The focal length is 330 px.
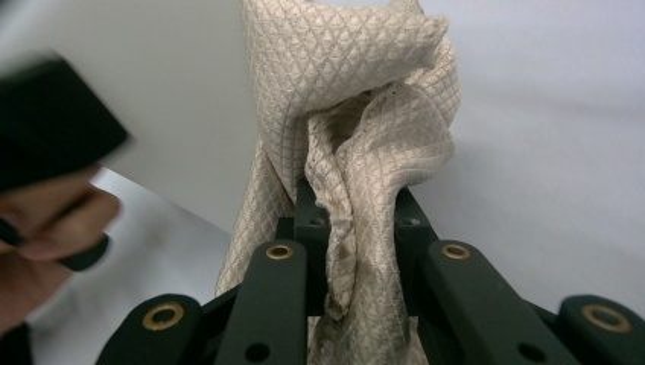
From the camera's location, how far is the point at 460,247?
74 millimetres

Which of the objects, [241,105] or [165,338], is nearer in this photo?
[165,338]

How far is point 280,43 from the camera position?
7.9cm

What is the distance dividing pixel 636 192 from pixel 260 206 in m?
0.118

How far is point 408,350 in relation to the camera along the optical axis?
0.242 feet

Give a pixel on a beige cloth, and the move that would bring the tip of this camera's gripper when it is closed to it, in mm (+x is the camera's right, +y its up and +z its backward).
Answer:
(358, 137), offset (1, 18, 27)

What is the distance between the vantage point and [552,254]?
107 millimetres

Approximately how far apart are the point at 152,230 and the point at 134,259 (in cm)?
2.4

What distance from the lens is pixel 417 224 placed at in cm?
7.9

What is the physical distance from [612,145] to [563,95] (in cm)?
2.8

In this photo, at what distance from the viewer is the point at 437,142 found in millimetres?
92

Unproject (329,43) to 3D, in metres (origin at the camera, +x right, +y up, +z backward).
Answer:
(0.002, 0.031, -0.074)

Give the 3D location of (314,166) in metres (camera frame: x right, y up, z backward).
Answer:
(-0.002, 0.004, -0.086)

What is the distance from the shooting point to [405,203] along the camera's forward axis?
8.8 cm

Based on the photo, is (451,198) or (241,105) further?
(451,198)

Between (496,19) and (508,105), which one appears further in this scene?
(496,19)

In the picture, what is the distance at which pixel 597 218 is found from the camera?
10.6 centimetres

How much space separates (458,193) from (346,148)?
0.069 meters
